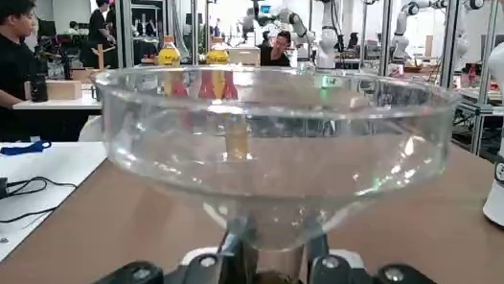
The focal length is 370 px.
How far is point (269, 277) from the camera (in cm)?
13.1
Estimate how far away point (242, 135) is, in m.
0.097
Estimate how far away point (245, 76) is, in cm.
21.1
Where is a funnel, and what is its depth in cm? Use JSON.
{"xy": [285, 153], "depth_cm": 9.7}
